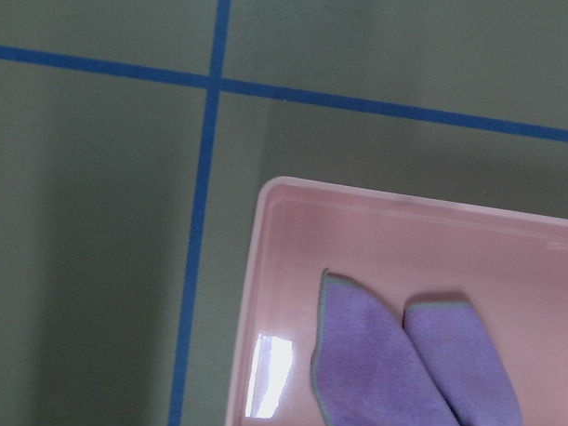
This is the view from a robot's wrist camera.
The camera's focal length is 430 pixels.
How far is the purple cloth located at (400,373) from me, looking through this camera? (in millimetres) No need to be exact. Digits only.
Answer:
304
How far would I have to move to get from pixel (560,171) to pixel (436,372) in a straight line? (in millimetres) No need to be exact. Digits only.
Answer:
196
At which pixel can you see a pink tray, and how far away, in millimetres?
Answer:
(288,272), 342 millimeters
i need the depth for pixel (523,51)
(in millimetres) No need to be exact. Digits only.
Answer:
351
